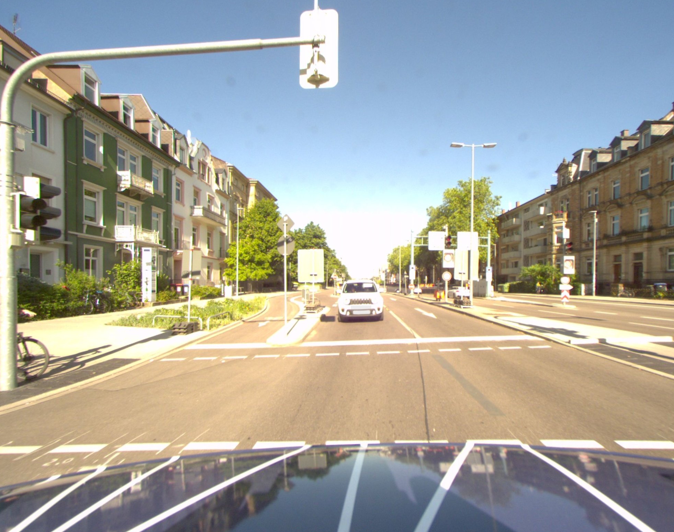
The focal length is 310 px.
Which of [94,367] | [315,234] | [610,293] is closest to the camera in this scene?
[94,367]

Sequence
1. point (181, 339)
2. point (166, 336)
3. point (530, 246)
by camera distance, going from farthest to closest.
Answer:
point (530, 246) → point (166, 336) → point (181, 339)

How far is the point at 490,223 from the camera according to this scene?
176 ft

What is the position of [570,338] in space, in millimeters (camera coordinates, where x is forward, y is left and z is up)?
(7488, -6059, -1873)

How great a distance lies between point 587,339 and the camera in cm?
735

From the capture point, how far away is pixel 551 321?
11.7m

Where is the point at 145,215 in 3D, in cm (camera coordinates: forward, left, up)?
(2641, 1484, 385)

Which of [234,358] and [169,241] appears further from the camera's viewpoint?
[169,241]

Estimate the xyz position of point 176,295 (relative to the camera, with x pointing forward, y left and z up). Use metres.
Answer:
(22.60, 10.93, -2.14)

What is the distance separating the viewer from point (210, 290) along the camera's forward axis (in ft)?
87.3

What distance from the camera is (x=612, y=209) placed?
3149 cm

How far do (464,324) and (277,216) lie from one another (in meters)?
35.8

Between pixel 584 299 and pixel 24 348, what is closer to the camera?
pixel 24 348

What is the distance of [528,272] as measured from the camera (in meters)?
39.8

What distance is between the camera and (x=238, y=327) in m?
12.3

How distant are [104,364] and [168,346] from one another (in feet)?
5.65

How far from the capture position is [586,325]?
10633 millimetres

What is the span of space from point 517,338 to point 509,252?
50523 mm

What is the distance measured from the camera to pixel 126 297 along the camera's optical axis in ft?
56.0

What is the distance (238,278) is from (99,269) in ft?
49.3

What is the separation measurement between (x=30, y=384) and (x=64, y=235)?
57.8ft

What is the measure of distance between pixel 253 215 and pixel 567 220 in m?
39.7
